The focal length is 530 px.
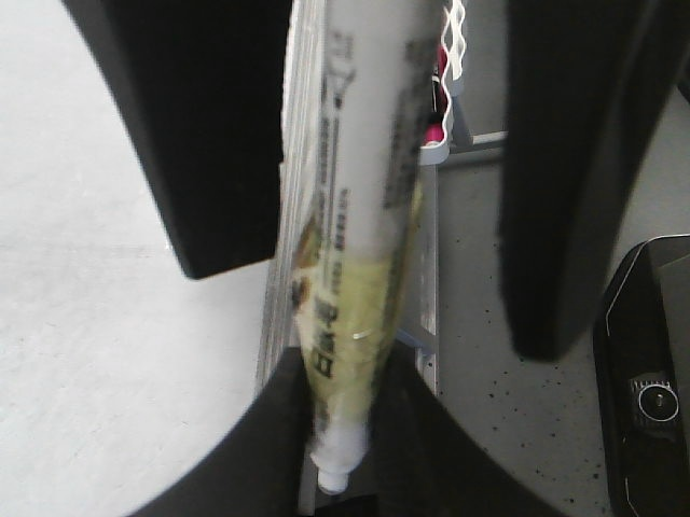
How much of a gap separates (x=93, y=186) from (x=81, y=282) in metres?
0.039

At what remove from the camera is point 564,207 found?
2.90 inches

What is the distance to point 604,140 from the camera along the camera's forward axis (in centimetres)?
6.7

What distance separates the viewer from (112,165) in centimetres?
21.8

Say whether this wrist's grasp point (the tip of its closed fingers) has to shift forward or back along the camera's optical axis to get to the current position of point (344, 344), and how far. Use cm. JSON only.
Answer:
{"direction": "back", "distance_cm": 2.3}

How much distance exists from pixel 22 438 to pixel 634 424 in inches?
32.04

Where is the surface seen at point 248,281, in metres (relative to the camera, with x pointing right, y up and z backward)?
(-0.042, -0.019, -0.229)

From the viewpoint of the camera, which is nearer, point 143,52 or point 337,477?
point 143,52

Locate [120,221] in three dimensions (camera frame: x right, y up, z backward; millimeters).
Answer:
(-90, 6, -213)

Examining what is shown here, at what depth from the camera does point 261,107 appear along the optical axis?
0.087 meters

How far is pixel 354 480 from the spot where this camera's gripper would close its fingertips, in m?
0.134

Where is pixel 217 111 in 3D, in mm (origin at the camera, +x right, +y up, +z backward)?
(-20, 19, -82)

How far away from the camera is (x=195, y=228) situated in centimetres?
9.4

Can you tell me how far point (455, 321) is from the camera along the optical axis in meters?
1.025

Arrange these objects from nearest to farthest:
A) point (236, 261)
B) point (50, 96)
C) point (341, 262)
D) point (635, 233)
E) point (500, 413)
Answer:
point (341, 262) < point (236, 261) < point (50, 96) < point (500, 413) < point (635, 233)

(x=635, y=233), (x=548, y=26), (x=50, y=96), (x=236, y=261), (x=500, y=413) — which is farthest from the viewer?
(x=635, y=233)

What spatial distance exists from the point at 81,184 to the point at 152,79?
15.7cm

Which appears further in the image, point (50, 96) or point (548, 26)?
point (50, 96)

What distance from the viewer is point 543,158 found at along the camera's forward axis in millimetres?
71

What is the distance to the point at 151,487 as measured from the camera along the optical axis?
0.627 ft

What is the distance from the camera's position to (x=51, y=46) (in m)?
0.219

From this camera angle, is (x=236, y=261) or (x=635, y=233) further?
(x=635, y=233)

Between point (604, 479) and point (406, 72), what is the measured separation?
3.167ft

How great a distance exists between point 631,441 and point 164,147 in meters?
0.875

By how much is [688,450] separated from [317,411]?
773mm

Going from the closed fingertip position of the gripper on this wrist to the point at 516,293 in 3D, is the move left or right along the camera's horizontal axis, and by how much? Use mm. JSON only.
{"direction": "right", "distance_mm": 29}

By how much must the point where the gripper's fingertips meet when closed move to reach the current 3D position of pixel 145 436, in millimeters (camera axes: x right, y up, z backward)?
(-72, -40, -78)
